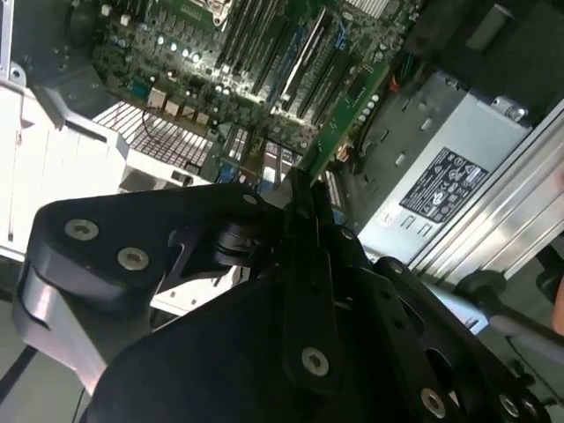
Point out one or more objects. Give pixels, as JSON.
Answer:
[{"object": "stick", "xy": [352, 115]}]

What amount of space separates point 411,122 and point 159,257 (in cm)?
31.4

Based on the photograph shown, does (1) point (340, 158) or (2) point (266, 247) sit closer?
(2) point (266, 247)

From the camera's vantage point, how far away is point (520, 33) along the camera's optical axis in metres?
0.25

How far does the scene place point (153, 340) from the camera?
63mm

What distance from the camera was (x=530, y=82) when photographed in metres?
0.26

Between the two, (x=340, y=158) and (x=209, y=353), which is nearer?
(x=209, y=353)

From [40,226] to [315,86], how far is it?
1.225ft

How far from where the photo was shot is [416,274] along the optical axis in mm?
578

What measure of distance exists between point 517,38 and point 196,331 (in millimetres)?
298

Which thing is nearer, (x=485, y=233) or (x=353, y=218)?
(x=353, y=218)

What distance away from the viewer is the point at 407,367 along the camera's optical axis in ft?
0.24

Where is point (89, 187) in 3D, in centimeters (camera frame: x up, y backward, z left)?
(3.2, -51.1, 28.2)

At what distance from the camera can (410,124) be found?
33.5 centimetres

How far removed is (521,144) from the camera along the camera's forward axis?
0.937ft

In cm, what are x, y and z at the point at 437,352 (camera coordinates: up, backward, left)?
(-4.2, -10.0, -4.5)

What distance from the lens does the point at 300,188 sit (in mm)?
148

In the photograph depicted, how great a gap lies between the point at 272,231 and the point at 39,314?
69 mm
